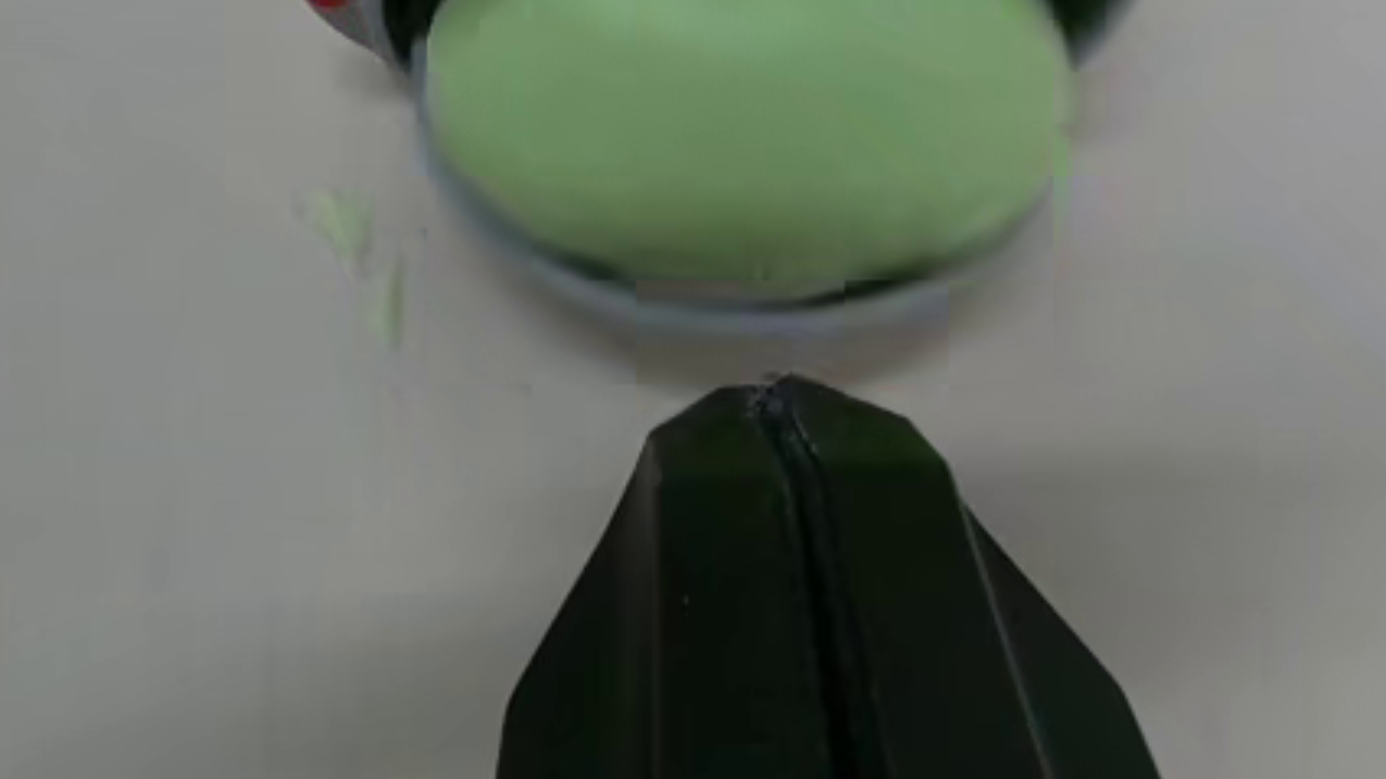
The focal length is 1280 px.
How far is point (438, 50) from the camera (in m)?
0.10
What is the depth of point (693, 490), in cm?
7.5
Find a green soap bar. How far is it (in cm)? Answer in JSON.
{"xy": [735, 76], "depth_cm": 9.4}
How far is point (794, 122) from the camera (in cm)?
9.5
